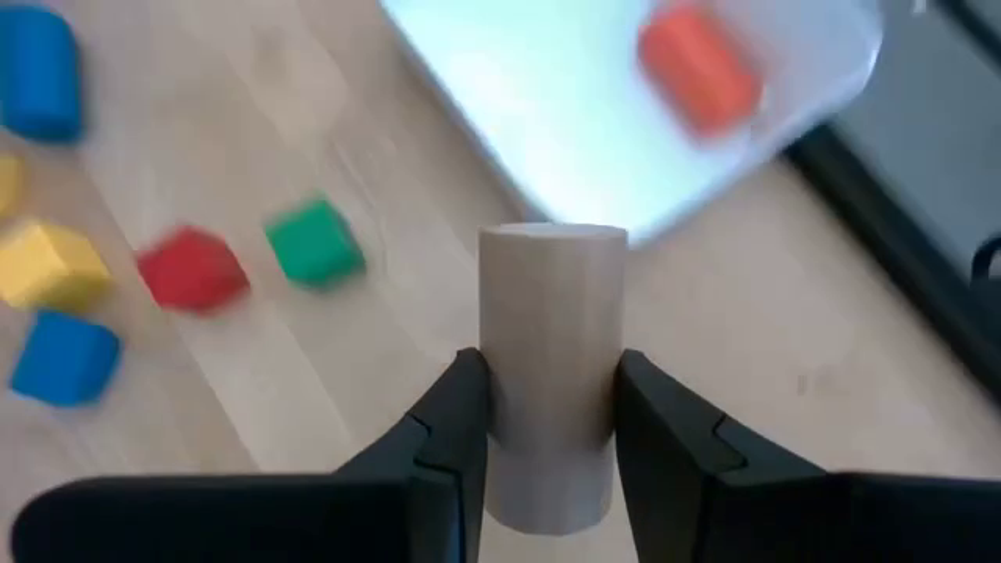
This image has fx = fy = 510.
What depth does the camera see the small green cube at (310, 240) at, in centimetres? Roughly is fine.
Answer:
23 centimetres.
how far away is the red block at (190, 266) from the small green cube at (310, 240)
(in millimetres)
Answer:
55 millimetres.
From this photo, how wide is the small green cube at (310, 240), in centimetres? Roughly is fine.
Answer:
3 centimetres.
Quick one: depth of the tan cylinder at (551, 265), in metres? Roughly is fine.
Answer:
0.09 metres.
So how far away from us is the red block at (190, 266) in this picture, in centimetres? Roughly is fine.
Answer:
23 centimetres.
